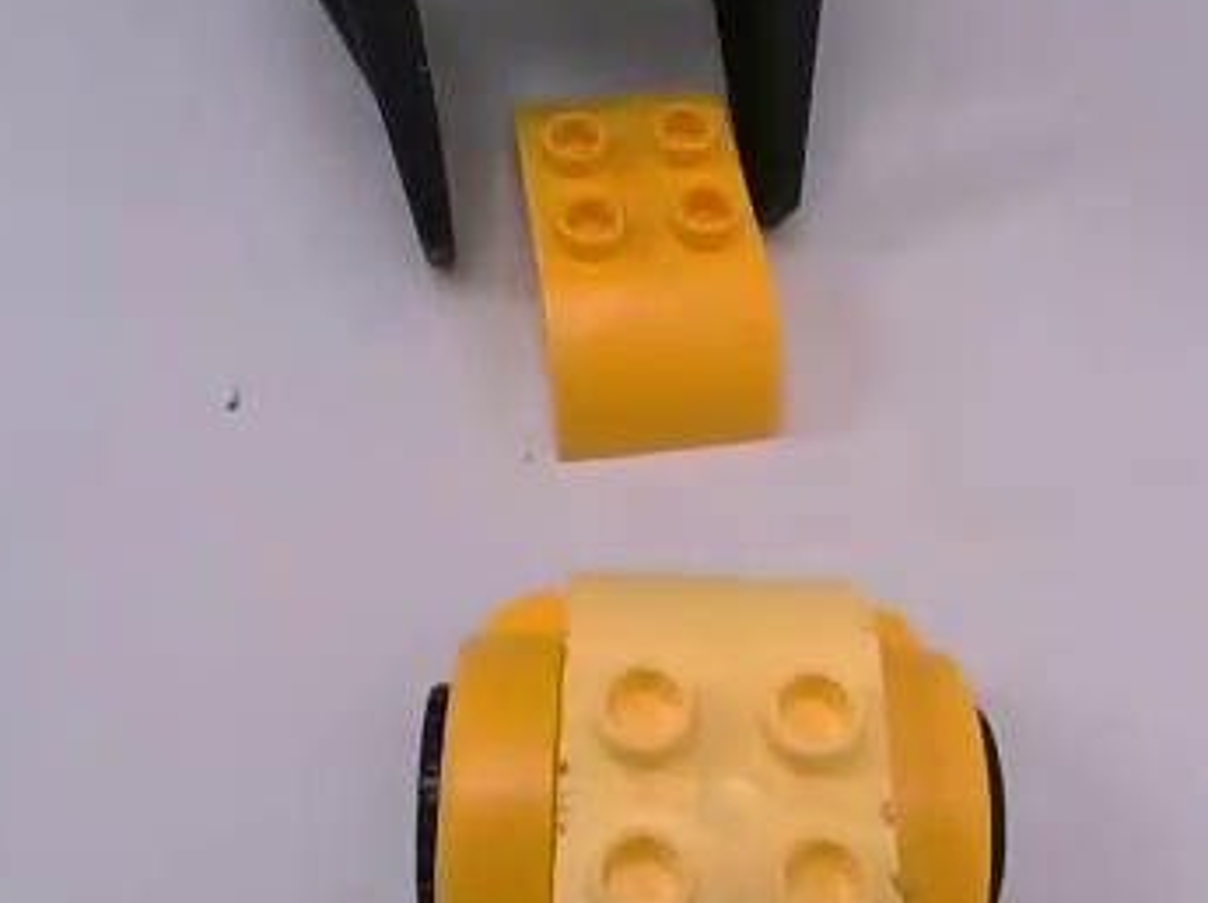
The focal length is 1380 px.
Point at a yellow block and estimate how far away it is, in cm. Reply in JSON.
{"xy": [663, 327], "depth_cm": 18.6}
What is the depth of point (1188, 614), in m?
0.186
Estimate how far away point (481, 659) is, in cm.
14.4
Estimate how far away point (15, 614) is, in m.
0.178
